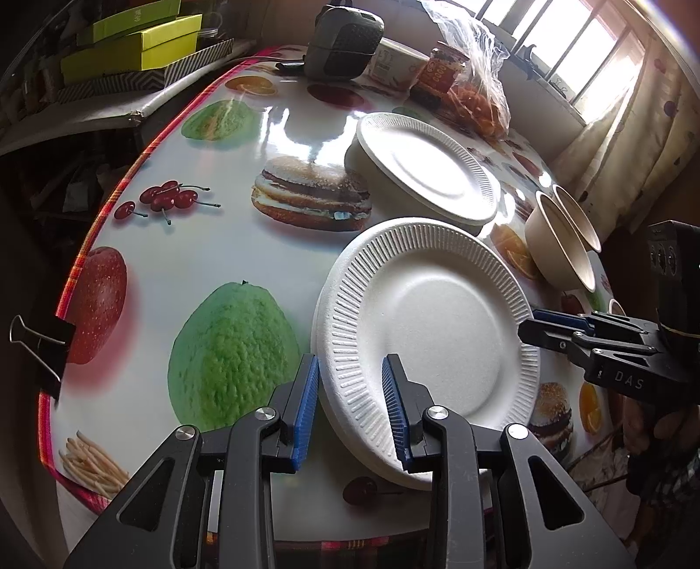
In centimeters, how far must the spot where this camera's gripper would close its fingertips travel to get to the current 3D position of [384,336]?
3.0

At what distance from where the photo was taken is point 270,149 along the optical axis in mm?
207

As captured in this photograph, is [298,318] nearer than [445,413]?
No

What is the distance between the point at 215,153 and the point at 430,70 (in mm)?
397

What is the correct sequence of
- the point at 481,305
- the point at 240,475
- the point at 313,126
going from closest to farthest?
the point at 240,475, the point at 481,305, the point at 313,126

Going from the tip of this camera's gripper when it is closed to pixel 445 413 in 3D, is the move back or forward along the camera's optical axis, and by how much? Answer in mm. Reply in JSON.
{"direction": "back", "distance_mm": 55}

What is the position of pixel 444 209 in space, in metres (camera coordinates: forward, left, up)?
(0.210, -0.081, 0.072)

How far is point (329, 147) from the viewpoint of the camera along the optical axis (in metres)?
0.231

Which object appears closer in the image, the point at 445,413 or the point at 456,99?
the point at 445,413

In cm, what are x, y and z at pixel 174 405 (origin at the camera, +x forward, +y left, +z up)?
(10.8, 8.9, -5.7)

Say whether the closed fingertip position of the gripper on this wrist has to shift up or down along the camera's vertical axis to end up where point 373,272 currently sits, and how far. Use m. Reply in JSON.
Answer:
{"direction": "up", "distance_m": 0.047}

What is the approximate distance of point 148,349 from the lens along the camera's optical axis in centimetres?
11.5

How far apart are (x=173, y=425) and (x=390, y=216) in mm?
208

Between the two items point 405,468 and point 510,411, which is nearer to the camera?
point 405,468

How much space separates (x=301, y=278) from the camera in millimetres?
162

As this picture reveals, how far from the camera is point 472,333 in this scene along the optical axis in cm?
17.2

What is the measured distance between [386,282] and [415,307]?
25 millimetres

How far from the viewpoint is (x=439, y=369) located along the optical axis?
15.3 centimetres

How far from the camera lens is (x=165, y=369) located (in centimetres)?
11.4

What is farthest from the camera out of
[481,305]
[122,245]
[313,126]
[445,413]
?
[313,126]

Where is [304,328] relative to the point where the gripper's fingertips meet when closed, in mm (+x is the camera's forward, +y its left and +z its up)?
(19, 24, 16)

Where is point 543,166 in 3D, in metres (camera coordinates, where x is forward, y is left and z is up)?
(0.483, -0.488, 0.318)

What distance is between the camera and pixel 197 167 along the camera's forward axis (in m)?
0.175

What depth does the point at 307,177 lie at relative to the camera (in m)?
0.203

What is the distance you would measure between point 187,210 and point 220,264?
2.10 inches

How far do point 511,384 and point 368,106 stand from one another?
36.8 cm

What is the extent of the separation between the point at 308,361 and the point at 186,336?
0.072 m
